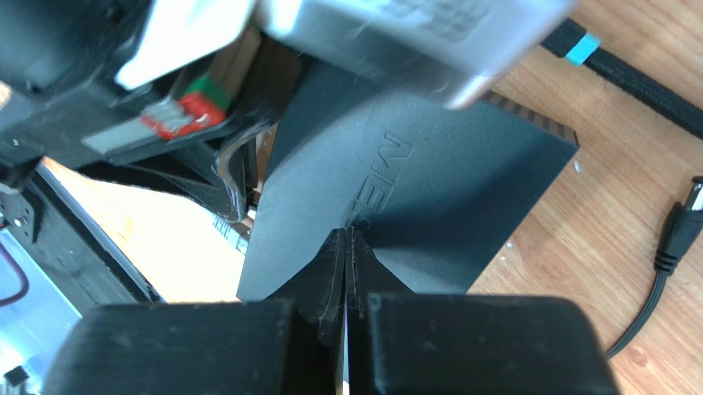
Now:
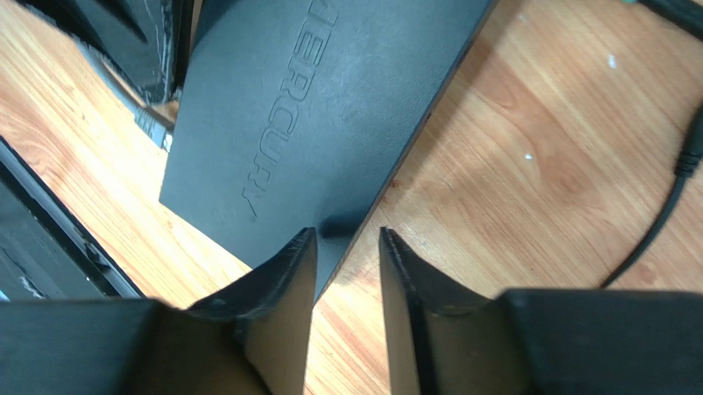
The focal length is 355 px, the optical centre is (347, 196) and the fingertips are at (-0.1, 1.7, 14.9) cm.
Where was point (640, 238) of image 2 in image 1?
[626, 324]
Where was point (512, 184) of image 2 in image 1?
[499, 268]
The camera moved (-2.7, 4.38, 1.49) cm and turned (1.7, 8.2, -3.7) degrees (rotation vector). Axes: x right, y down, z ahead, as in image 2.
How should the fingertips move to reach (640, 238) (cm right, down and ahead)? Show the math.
Match in image 1: (626, 324)
Lens distortion: small
Corrected for the turn = (626, 324) rotated by (-1.7, -8.2, 3.7) degrees = (546, 338)
Parallax in y = 338 − 238 = 100 px
Pixels from centre = 338 − 196 = 142 px
Depth = (focal length × move down − pixels from centre × move ahead) ÷ parallax = (355 × 4.38 − 142 × 1.49) ÷ 100 = (1554.9 − 211.58) ÷ 100 = 1343.32 ÷ 100 = 13.4 cm
Right of the camera = (x − centre x) × depth ÷ focal length = (640 − 347) × 13.4 ÷ 355 = 11.1 cm
Down from the camera = (y − centre y) × depth ÷ focal length = (238 − 196) × 13.4 ÷ 355 = 1.6 cm
From the fingertips = (right, down, depth) − fingertips = (11.1, 1.6, 13.4) − (-0.1, 1.7, 14.9) = (11.2, -0.1, -1.5) cm
Between the fingers? no
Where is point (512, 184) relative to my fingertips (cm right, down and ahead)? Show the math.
Match in image 1: (499, 268)
Lens distortion: small
Corrected for the turn = (499, 268) rotated by (-1.7, -8.2, 3.7) degrees = (438, 283)
Parallax in y = 283 − 184 = 99 px
Pixels from centre = 283 − 196 = 87 px
Depth = (focal length × move down − pixels from centre × move ahead) ÷ parallax = (355 × 4.38 − 87 × 1.49) ÷ 99 = (1554.9 − 129.63) ÷ 99 = 1425.27 ÷ 99 = 14.4 cm
Right of the camera = (x − centre x) × depth ÷ focal length = (512 − 347) × 14.4 ÷ 355 = 6.7 cm
Down from the camera = (y − centre y) × depth ÷ focal length = (184 − 196) × 14.4 ÷ 355 = -0.5 cm
From the fingertips = (right, down, depth) − fingertips = (6.7, -0.5, 14.4) − (-0.1, 1.7, 14.9) = (6.8, -2.2, -0.5) cm
Between the fingers? no
